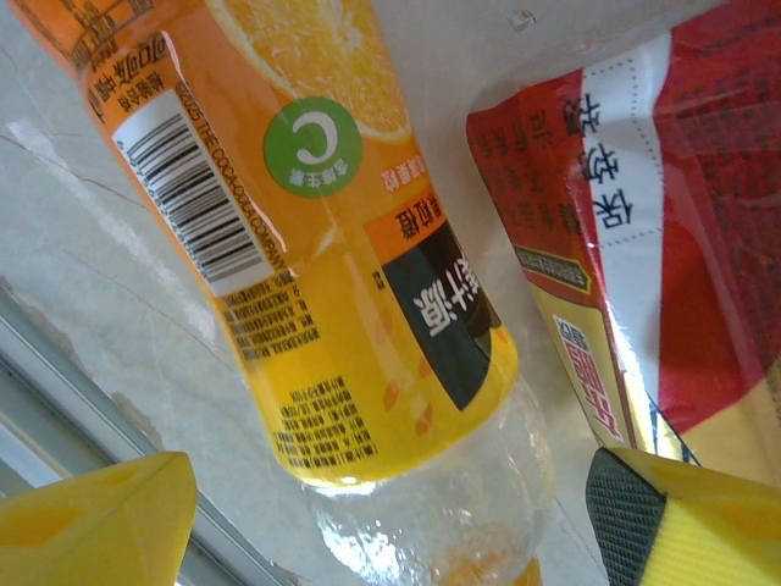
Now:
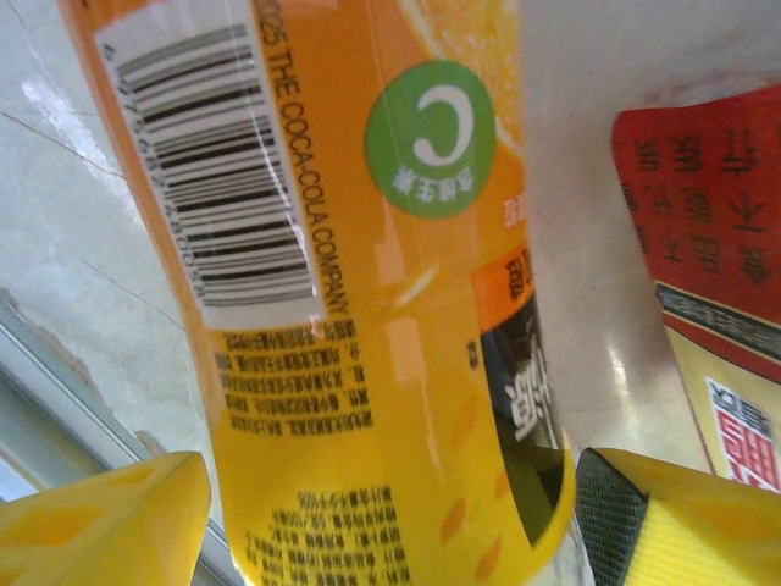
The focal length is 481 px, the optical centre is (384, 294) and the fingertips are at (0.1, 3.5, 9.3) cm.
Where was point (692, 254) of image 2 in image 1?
[521, 217]
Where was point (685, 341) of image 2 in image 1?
[536, 288]
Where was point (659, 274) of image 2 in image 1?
[512, 237]
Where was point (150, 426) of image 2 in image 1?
[124, 388]
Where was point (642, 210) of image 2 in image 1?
[492, 189]
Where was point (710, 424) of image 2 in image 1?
[565, 355]
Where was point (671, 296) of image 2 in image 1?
[522, 253]
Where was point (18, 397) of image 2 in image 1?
[13, 376]
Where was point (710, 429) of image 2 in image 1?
[566, 359]
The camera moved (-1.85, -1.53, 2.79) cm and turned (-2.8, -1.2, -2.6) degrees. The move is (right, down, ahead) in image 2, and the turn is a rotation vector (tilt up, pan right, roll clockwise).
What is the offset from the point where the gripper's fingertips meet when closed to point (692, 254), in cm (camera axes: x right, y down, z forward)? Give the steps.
Match in image 1: (521, 217)
Lens distortion: small
With the camera's turn undone = (521, 217) rotated by (2.8, 1.2, 2.6) degrees = (537, 199)
Parallax in x = 537 - 692 = -155 px
Pixels from centre = 537 - 384 = 153 px
Depth = (focal length * move right - pixels from centre * move ahead) / parallax = (481 * (-1.85) - 153 * 2.79) / (-155) = (-889.85 - 426.87) / (-155) = -1316.72 / (-155) = 8.5 cm
Right of the camera = (x - centre x) * depth / focal length = (692 - 384) * 8.5 / 481 = 5.4 cm
Down from the camera = (y - centre y) * depth / focal length = (254 - 294) * 8.5 / 481 = -0.7 cm
Offset = (right, down, depth) - fingertips = (5.4, -0.7, 8.5) - (0.1, 3.5, 9.3) = (5.3, -4.2, -0.8) cm
Is that point where the fingertips would close? no
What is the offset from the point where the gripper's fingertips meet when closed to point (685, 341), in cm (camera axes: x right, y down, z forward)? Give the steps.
Match in image 1: (536, 288)
Lens distortion: small
With the camera's turn undone = (536, 288) rotated by (2.8, 1.2, 2.6) degrees = (548, 272)
Parallax in x = 548 - 685 = -137 px
Pixels from centre = 548 - 384 = 164 px
Depth = (focal length * move right - pixels from centre * move ahead) / parallax = (481 * (-1.85) - 164 * 2.79) / (-137) = (-889.85 - 457.56) / (-137) = -1347.41 / (-137) = 9.8 cm
Right of the camera = (x - centre x) * depth / focal length = (685 - 384) * 9.8 / 481 = 6.1 cm
Down from the camera = (y - centre y) * depth / focal length = (341 - 294) * 9.8 / 481 = 1.0 cm
Offset = (right, down, depth) - fingertips = (6.1, 1.0, 9.8) - (0.1, 3.5, 9.3) = (6.0, -2.5, 0.5) cm
Is that point where the fingertips would close? no
